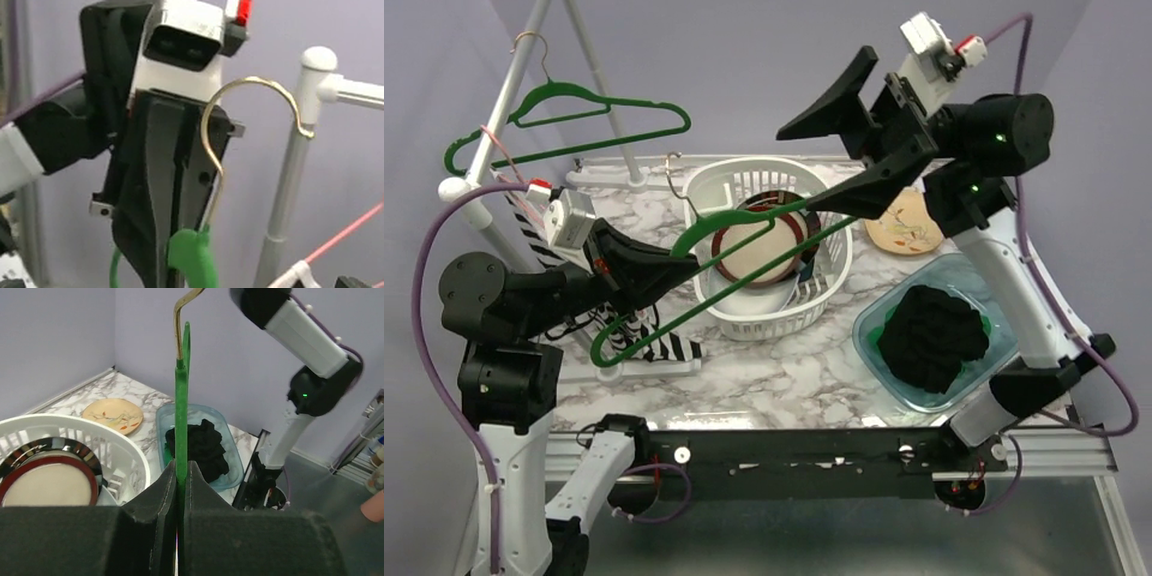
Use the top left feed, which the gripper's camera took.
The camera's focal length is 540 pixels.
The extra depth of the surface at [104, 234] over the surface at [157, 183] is 59cm.
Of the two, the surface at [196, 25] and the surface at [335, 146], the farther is the surface at [335, 146].
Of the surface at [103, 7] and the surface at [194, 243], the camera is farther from the surface at [103, 7].
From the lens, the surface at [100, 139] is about 44cm away.
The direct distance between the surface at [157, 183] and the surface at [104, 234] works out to 62cm.
